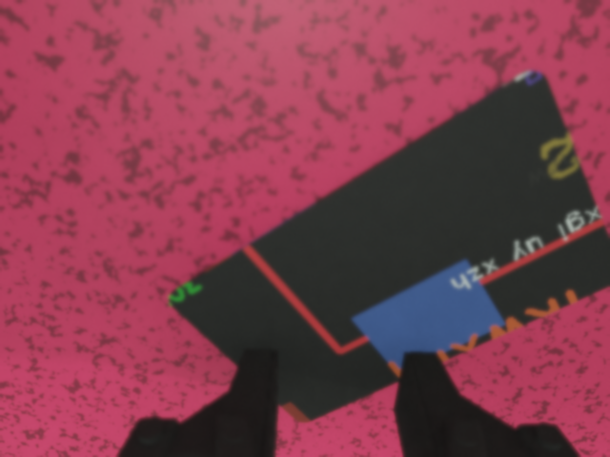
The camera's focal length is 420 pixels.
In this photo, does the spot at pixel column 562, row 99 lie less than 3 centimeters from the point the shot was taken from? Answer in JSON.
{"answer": false}
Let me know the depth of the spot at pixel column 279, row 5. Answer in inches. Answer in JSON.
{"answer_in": 2.6}
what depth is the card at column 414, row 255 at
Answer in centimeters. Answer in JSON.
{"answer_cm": 8.8}
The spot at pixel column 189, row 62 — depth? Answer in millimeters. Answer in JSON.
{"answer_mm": 70}
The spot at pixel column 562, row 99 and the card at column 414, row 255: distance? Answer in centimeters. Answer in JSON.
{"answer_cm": 3.9}
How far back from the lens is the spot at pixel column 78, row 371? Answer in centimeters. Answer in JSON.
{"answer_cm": 10.5}
